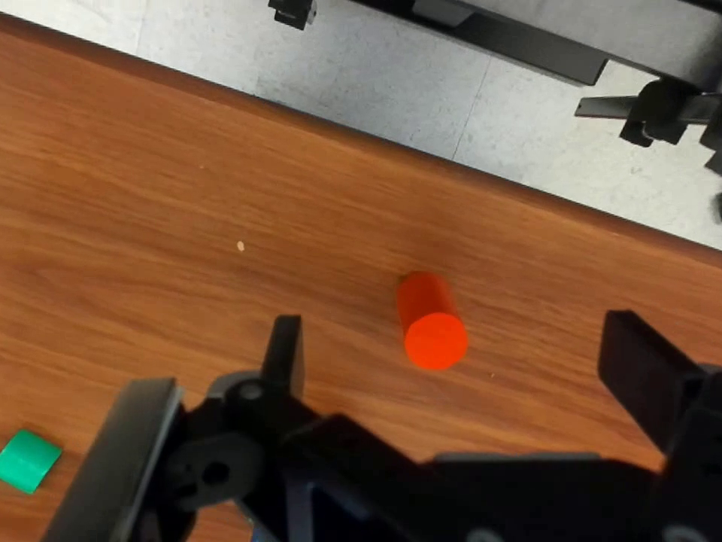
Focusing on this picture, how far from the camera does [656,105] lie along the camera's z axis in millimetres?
374

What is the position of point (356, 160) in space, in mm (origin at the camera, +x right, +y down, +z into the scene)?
(-2, -59, 294)

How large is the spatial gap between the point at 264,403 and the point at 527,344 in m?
0.24

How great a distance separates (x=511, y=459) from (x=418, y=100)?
103.3cm

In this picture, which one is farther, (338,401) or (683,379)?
(338,401)

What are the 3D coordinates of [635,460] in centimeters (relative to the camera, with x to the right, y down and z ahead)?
(17.1, 11.8, 34.2)

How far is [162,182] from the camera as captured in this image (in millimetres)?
301

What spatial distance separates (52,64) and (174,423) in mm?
258

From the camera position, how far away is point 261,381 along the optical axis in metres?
0.12

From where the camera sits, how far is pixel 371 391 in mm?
334

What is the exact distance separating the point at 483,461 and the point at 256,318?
241 mm

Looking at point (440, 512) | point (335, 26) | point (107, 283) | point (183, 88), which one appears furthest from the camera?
point (335, 26)

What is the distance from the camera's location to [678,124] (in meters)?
0.36

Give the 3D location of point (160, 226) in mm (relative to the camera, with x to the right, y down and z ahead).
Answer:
(-112, -25, 308)

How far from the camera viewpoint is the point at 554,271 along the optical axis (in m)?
0.31

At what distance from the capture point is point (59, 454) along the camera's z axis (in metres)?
0.35

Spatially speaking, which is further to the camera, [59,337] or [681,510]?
[59,337]

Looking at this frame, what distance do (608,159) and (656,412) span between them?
1072 mm

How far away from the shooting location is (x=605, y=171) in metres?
1.10

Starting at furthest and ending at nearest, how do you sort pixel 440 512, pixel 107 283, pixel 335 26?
1. pixel 335 26
2. pixel 107 283
3. pixel 440 512

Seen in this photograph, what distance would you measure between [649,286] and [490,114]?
82.2 centimetres

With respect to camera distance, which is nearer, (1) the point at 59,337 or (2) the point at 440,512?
(2) the point at 440,512

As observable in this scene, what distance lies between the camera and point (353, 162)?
29.5cm
